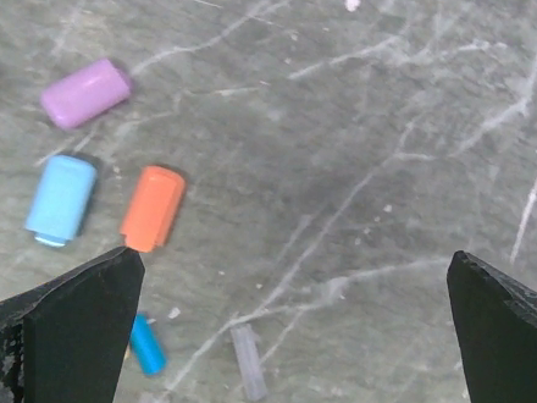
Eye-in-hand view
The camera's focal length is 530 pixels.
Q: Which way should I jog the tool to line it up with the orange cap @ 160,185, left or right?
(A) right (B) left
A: (B) left
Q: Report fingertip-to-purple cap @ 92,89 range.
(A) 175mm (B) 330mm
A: (A) 175mm
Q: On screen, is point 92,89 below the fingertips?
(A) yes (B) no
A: (B) no
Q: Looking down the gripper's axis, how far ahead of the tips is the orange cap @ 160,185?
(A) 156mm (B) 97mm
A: (B) 97mm
